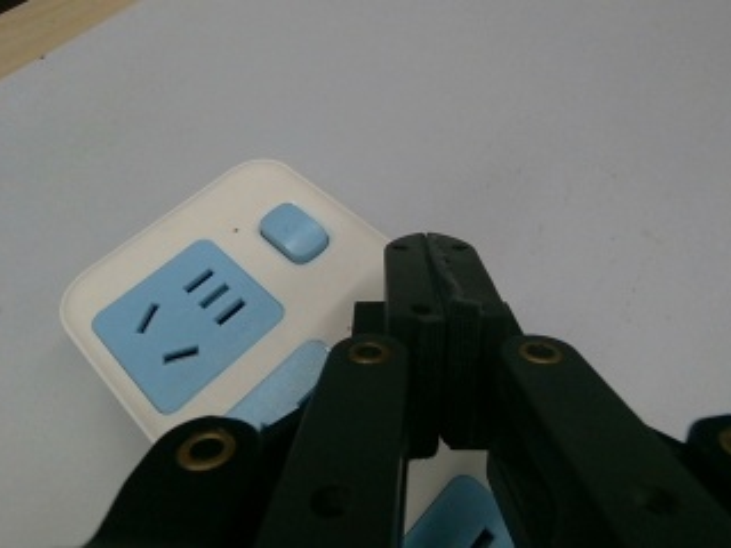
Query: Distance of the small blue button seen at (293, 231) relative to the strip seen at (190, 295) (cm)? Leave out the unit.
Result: 2.9
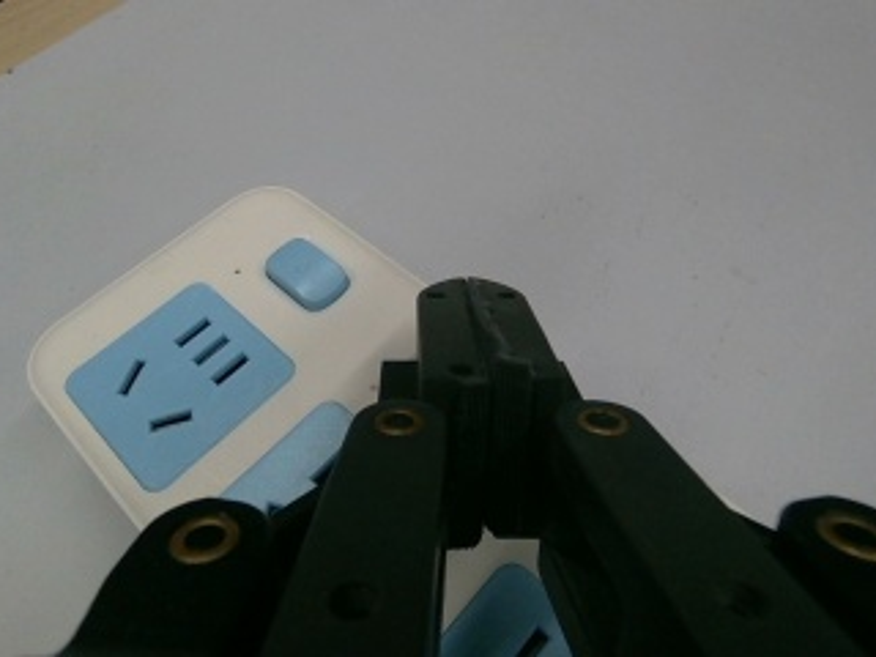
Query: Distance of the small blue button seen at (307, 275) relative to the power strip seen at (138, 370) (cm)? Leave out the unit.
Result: 3.8
